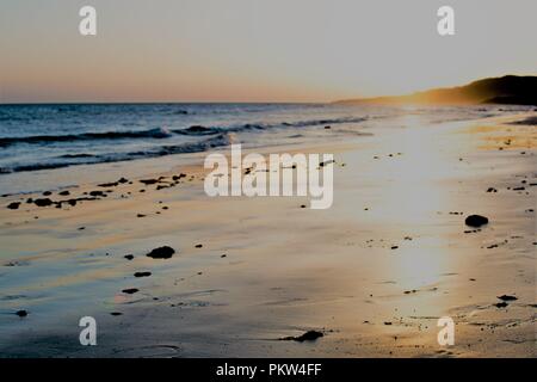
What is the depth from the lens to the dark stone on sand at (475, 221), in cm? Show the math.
Edges: (464, 221), (488, 221)
Real span across the view ≈ 37.4 cm
Apparent span = 488 - 464 = 24 px
Focal length ≈ 650 px
Distance from the camera = focal length × real span / apparent span = 650 × 37.4 / 24 = 1012.9 cm
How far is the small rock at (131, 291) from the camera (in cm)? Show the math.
Edges: (121, 292), (139, 289)
Real span across the view ≈ 19.0 cm
Apparent span = √((139 - 121)² + (292 - 289)²) = 18 px
Distance from the camera = focal length × real span / apparent span = 650 × 19.0 / 18 = 686.1 cm
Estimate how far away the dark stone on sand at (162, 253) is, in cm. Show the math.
Edges: (146, 253), (175, 253)
Real span across the view ≈ 38.4 cm
Apparent span = 175 - 146 = 29 px
Distance from the camera = focal length × real span / apparent span = 650 × 38.4 / 29 = 860.7 cm
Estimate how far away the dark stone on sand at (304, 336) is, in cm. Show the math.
Edges: (279, 339), (324, 333)
Real span across the view ≈ 39.2 cm
Apparent span = √((324 - 279)² + (339 - 333)²) = 45 px
Distance from the camera = focal length × real span / apparent span = 650 × 39.2 / 45 = 566.2 cm
